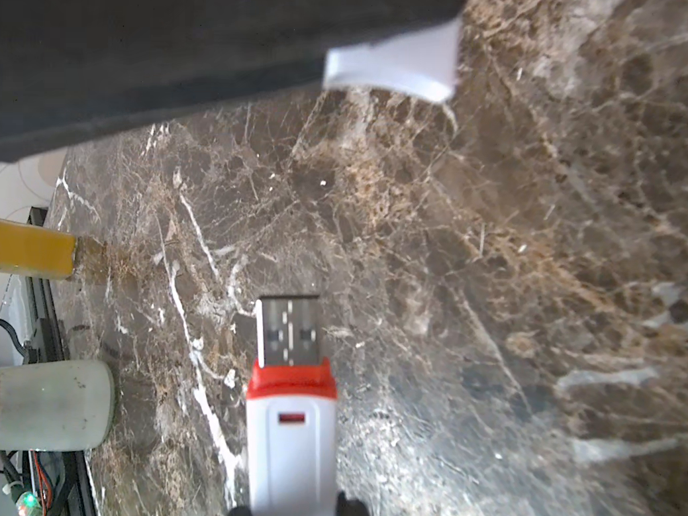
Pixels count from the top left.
Report the depth value at the white usb drive @ (292, 451). Use cm. Roughly is fine. Number only.
8

Judge whether pixel (491, 479) lies more than 9 centimetres away from the camera. Answer yes or no.
yes

Depth of pixel (326, 116) from the viewer? Use cm. Roughly is fine. Number only.
22

